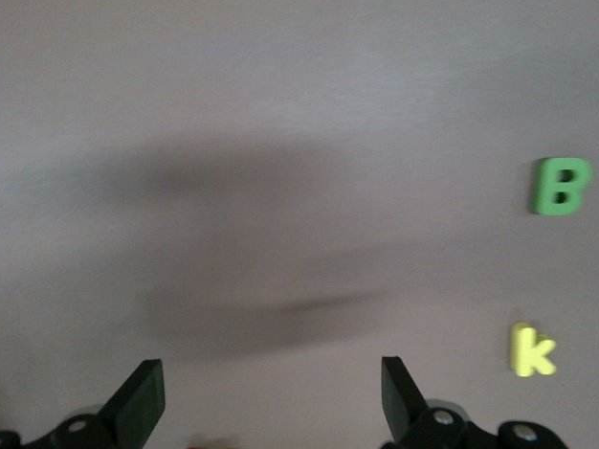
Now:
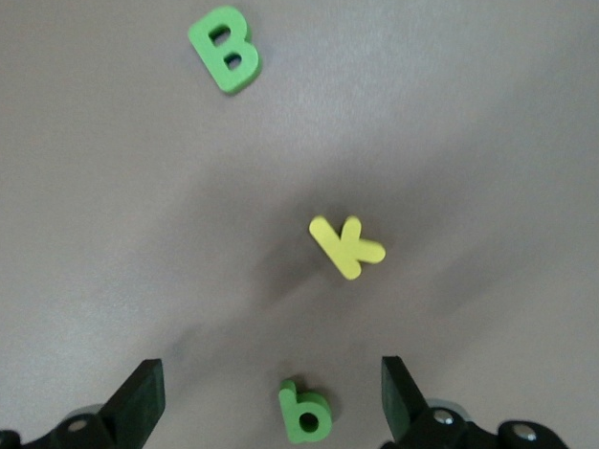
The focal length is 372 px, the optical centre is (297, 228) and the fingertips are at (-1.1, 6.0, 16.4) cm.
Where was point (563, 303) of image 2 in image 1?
out of view
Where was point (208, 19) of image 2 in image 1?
[565, 161]
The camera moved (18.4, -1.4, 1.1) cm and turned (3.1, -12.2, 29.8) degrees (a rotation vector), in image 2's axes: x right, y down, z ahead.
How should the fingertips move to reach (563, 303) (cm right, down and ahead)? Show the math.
Same point in image 1: out of view, so can't triangulate
Depth ≈ 17.5 cm
Right of the camera ≈ 12.7 cm
Down from the camera ≈ 3.6 cm
From the fingertips = (right, down, depth) − fingertips = (12.7, 3.6, 17.5) − (-1.1, 6.0, 16.4) = (13.8, -2.4, 1.1) cm
Between the fingers? no
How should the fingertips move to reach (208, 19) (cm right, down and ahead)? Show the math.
Same point in image 1: (565, 161)
Lens distortion: small
Without the rotation = (565, 161) rotated by (-3.1, 12.2, -29.8) degrees = (616, 4)
Parallax in x = 616 − 208 = 408 px
Pixels from centre = 616 − 297 = 319 px
Depth = (focal length × move right − pixels from centre × move ahead) / parallax = (372 × 18.4 − 319 × 1.1) / 408 = (6844.8 − 350.9) / 408 = 6493.9 / 408 = 15.9 cm
Right of the camera = (x − centre x) × depth / focal length = (208 − 297) × 15.9 / 372 = -3.8 cm
Down from the camera = (y − centre y) × depth / focal length = (19 − 228) × 15.9 / 372 = -8.9 cm
From the fingertips = (right, down, depth) − fingertips = (-3.8, -8.9, 15.9) − (-1.1, 6.0, 16.4) = (-2.7, -14.9, -0.5) cm
Between the fingers? no
